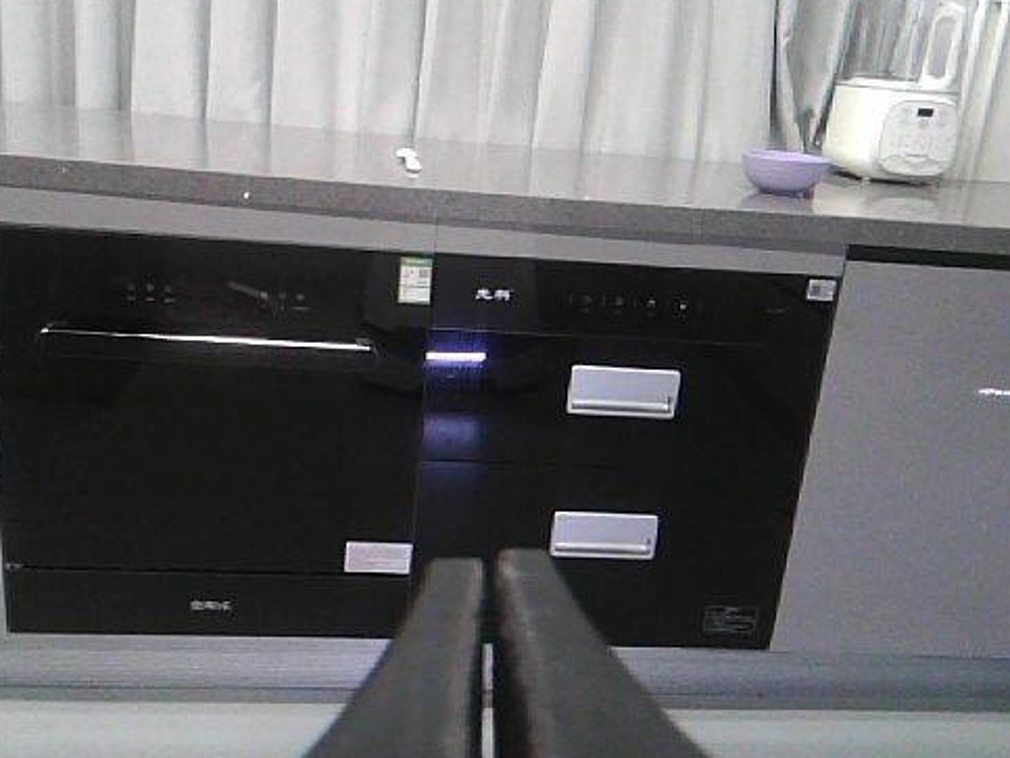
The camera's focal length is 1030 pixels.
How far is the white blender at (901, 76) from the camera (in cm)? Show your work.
True span ≈ 23.0 cm
Opposite edges: (840, 68), (958, 85)
Span in the image = √((958 - 840)² + (85 - 68)²) = 119 px
Distance = focal length · true span / span in the image = 1030 · 23.0 / 119 = 199.1 cm
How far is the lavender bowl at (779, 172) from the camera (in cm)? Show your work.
True span ≈ 11.7 cm
Opposite edges: (744, 169), (823, 177)
Span in the image = √((823 - 744)² + (177 - 169)²) = 79 px
Distance = focal length · true span / span in the image = 1030 · 11.7 / 79 = 152.5 cm
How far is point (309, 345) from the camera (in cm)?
142.0
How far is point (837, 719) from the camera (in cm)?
175.5
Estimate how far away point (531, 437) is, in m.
1.521
